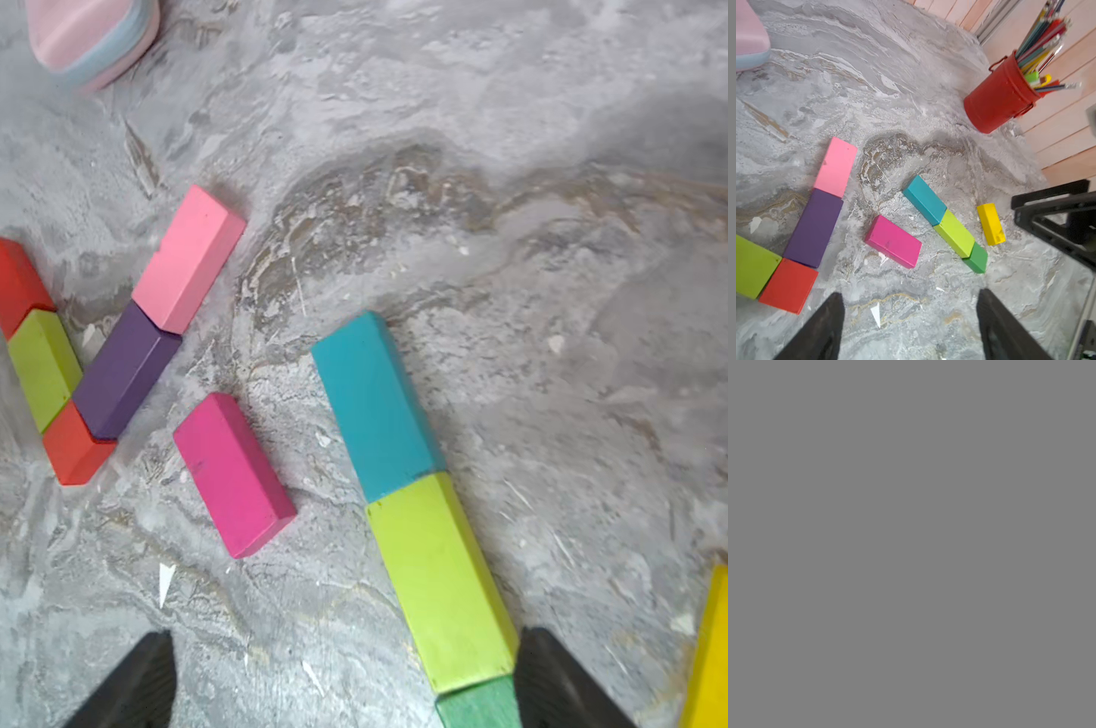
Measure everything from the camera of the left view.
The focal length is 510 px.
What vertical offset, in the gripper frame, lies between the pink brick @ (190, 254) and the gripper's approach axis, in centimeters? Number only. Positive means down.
-2.8
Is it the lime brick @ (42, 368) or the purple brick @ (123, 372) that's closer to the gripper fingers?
purple brick
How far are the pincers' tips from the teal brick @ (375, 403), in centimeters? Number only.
9.9
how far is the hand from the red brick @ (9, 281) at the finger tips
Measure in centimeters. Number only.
29.9
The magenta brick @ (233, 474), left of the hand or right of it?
left
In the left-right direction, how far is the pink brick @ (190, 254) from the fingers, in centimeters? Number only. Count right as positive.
-7.6
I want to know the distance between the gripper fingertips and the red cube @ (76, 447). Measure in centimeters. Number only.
21.2
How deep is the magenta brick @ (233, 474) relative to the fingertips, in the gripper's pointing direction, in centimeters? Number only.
10.8
